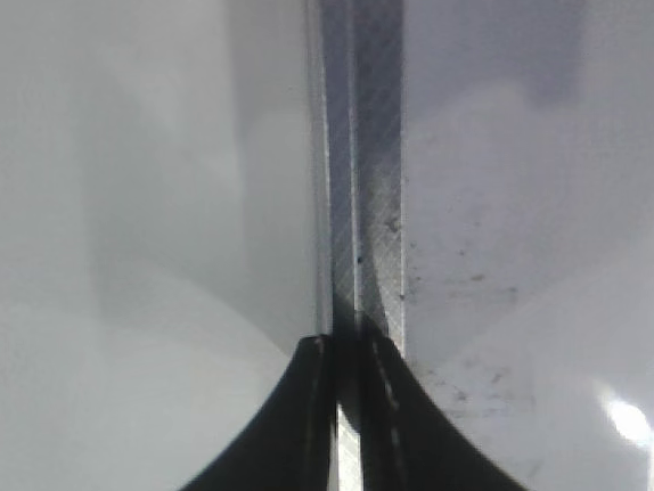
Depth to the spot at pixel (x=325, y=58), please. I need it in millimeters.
109 mm
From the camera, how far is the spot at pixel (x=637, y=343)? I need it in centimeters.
13.4 cm
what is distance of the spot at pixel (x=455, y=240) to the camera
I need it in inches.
4.7 in
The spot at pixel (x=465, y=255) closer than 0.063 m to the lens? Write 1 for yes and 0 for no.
0
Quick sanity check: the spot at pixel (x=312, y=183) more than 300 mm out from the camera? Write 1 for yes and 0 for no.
0
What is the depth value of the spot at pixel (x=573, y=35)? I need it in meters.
0.112 m
